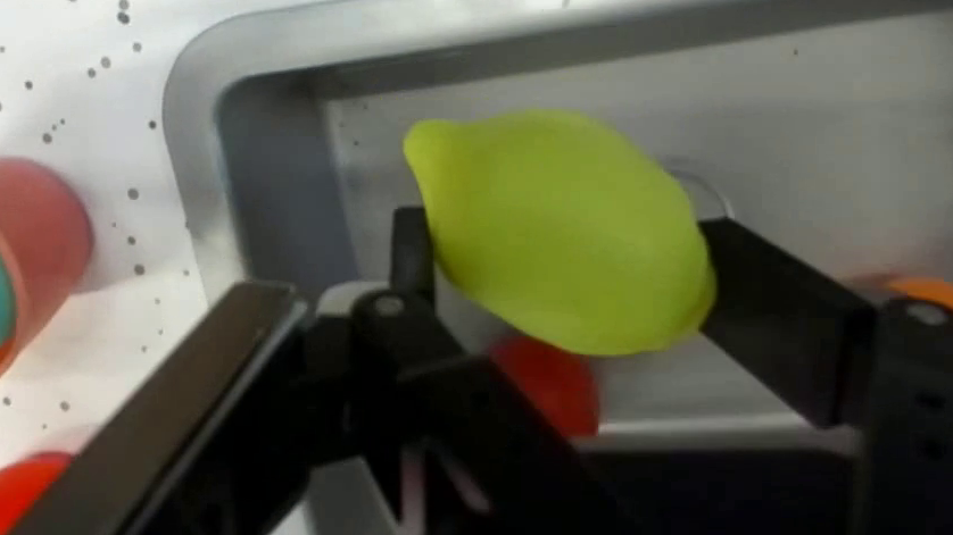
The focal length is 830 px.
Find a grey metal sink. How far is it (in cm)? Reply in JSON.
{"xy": [820, 107], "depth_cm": 24.7}
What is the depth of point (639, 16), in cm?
19.6
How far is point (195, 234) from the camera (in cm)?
22.9
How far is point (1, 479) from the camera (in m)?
0.232
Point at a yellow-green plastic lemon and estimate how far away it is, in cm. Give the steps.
Position in the image: (554, 219)
Endpoints: (434, 248), (697, 220)
Apparent size = √((697 - 434)² + (248 - 220)²) = 264 px
Actual size ≈ 4.7 cm
Distance from the camera = focal length · actual size / apparent size = 830 · 4.7 / 264 = 14.8 cm
